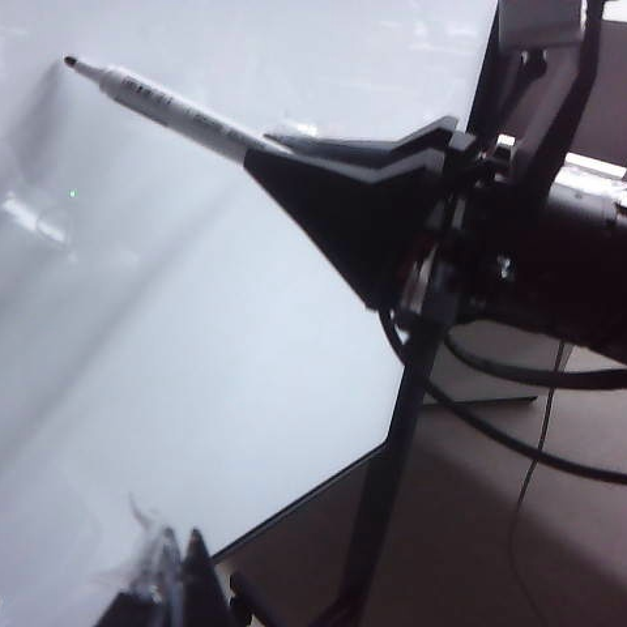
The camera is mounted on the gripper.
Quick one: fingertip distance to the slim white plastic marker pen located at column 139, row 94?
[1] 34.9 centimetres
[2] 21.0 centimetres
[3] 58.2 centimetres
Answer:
[2] 21.0 centimetres
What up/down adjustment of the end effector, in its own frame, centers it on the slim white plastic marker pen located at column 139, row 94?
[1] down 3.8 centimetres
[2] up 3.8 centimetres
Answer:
[2] up 3.8 centimetres
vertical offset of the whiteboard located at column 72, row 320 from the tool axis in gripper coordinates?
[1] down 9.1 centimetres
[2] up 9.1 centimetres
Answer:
[1] down 9.1 centimetres
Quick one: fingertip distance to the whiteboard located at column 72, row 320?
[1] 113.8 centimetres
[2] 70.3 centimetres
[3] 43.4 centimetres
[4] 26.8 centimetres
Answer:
[4] 26.8 centimetres
